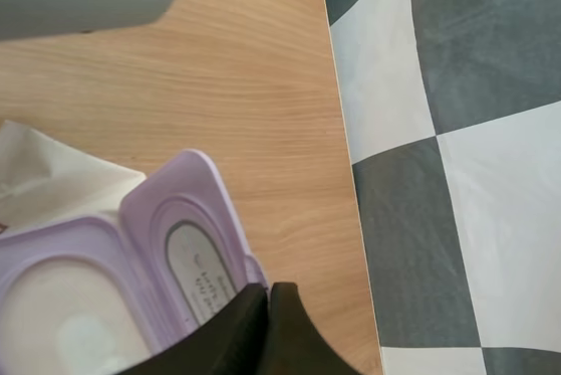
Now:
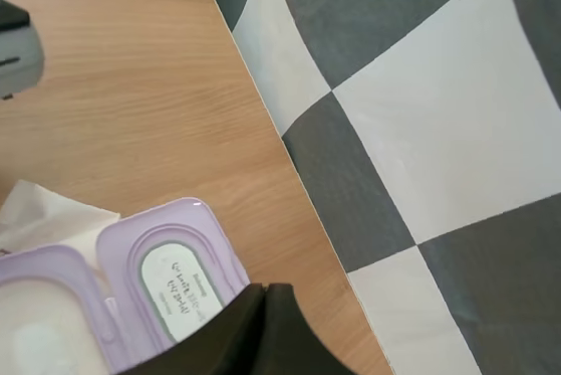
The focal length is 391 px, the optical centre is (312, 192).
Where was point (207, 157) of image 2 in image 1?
[268, 168]
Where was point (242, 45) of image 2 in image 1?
[336, 48]
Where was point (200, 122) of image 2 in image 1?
[271, 123]
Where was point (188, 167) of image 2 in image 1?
[244, 174]
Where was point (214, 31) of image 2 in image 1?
[312, 23]
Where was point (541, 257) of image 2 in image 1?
out of view
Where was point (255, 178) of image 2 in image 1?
[313, 207]
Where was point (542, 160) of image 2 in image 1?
out of view
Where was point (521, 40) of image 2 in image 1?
out of view
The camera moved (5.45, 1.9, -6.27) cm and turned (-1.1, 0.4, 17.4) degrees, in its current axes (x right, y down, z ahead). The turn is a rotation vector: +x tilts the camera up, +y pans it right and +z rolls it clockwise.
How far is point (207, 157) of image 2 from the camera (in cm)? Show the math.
In image 1: (268, 168)
Lens distortion: small
With the camera's turn undone = (268, 168) rotated by (1.1, -0.4, -17.4) degrees = (259, 175)
Disparity in x = 259 − 207 = 52 px
Pixels from centre = 259 − 312 = -53 px
Depth = (focal length × move right − pixels from centre × move ahead) / disparity = (391 × 5.45 − (-53) × (-6.27)) / 52 = (2130.95 − 332.31) / 52 = 1798.64 / 52 = 34.6 cm
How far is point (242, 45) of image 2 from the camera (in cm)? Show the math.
In image 1: (336, 48)
Lens distortion: small
With the camera's turn undone = (336, 48) rotated by (1.1, -0.4, -17.4) degrees = (288, 39)
Disparity in x = 288 − 242 = 46 px
Pixels from centre = 288 − 312 = -24 px
Depth = (focal length × move right − pixels from centre × move ahead) / disparity = (391 × 5.45 − (-24) × (-6.27)) / 46 = (2130.95 − 150.48) / 46 = 1980.47 / 46 = 43.1 cm
